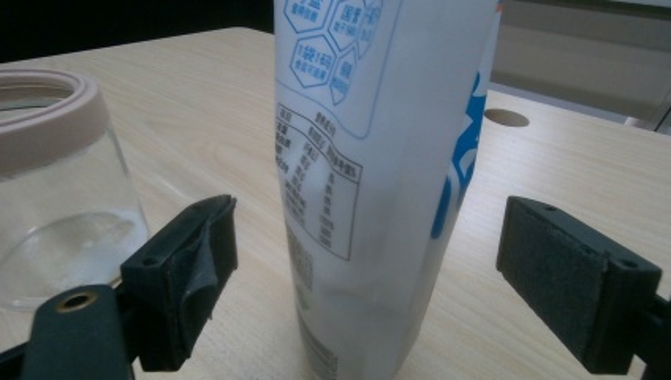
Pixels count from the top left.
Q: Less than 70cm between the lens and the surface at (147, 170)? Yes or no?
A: Yes
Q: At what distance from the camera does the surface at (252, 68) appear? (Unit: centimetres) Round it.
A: Roughly 47cm.
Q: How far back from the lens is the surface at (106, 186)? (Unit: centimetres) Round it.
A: About 16cm from the camera.
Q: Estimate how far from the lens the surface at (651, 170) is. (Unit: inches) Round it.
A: Estimated at 12in.
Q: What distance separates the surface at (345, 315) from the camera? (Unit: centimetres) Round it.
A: Roughly 10cm from the viewpoint.
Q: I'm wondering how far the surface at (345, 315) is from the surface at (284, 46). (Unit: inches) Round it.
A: approx 3in
